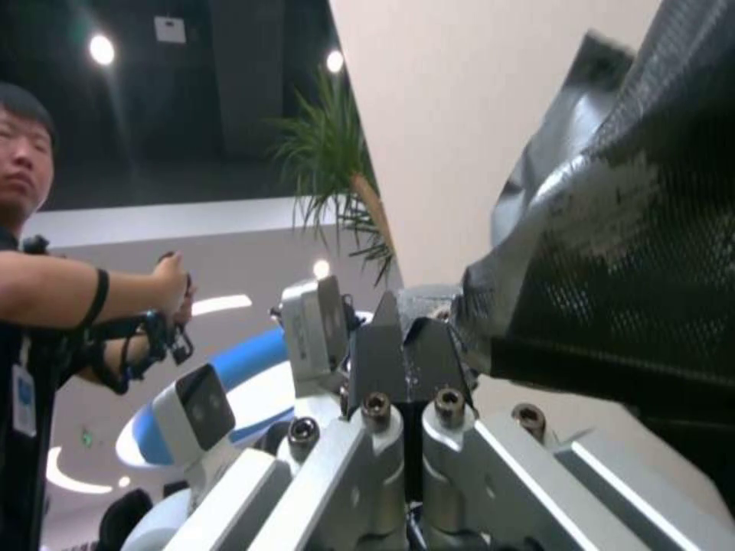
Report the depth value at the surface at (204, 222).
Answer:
3293 millimeters
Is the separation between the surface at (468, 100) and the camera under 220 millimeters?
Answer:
no
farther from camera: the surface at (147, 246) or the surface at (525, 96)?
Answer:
the surface at (147, 246)
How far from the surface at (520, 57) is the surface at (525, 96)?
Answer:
36 millimeters
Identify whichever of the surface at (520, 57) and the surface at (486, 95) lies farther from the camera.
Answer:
the surface at (486, 95)
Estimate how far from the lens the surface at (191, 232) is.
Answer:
3185 millimeters
